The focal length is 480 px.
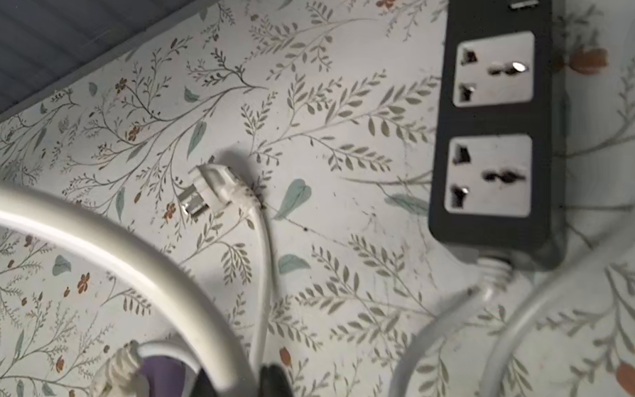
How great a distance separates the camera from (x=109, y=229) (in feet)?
0.263

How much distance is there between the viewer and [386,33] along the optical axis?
314 millimetres

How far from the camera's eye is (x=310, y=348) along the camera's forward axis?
278mm

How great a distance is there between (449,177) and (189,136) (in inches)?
9.09

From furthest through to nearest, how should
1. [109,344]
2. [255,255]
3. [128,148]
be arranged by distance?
[128,148] → [109,344] → [255,255]

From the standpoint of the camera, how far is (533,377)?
0.224 metres

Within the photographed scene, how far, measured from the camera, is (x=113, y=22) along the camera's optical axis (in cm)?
51.2

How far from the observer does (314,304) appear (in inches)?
11.21

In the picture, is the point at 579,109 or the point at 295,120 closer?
the point at 579,109

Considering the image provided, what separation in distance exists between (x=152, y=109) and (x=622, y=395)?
374 mm

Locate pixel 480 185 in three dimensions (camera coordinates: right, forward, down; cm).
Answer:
(6.9, 22.4, -0.7)

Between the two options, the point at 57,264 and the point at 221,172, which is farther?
the point at 57,264

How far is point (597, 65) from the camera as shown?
0.797ft

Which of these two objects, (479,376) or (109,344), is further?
(109,344)

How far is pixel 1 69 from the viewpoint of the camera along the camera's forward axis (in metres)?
0.588

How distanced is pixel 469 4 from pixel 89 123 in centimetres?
40.1

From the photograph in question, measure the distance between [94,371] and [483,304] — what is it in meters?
0.285

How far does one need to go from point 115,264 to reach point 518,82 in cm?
20.3

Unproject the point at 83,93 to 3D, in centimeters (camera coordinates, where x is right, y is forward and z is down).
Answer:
(-27.2, 51.1, -11.3)

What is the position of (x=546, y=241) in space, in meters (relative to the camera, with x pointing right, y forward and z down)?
(0.088, 0.207, 0.013)

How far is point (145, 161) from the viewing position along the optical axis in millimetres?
409

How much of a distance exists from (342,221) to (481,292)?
86 mm

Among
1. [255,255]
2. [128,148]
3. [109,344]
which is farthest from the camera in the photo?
[128,148]
